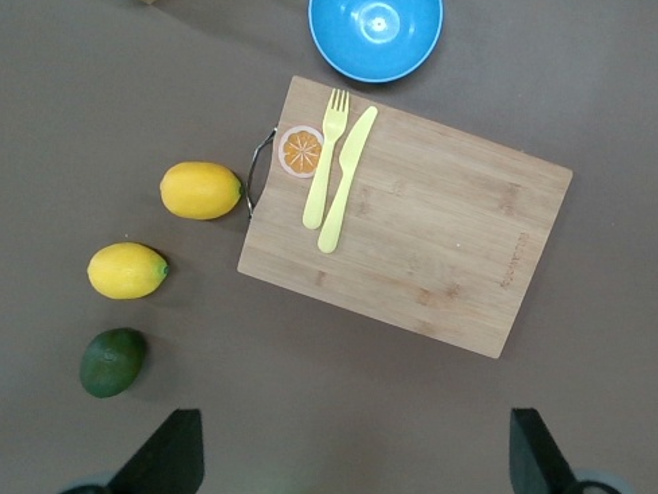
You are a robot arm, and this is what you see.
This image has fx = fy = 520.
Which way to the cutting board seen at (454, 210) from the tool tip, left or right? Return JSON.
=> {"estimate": "right"}
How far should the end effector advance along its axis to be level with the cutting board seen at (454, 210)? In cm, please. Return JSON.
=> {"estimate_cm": 43.3}
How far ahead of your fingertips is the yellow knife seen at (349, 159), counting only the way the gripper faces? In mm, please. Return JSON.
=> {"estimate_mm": 430}
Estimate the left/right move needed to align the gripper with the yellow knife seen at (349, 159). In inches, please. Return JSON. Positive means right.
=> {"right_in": -1.4}
